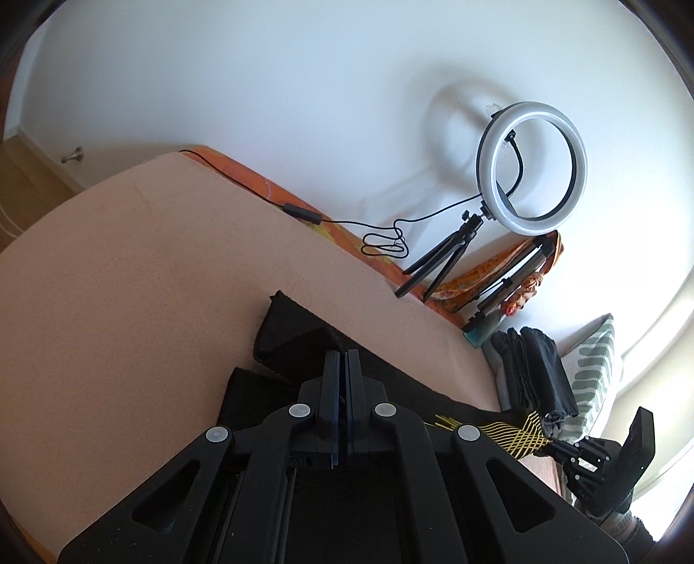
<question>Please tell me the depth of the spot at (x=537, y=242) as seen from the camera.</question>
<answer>The depth is 18.3 inches.</answer>
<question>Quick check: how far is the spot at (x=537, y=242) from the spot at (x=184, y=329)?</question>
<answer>I get 25.1 inches.</answer>
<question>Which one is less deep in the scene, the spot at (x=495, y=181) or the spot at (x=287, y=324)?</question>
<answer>I'd say the spot at (x=287, y=324).</answer>
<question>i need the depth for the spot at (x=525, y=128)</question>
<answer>Approximately 14.0 inches.</answer>
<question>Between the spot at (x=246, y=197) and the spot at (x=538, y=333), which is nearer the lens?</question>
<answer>It looks like the spot at (x=246, y=197) is nearer.</answer>
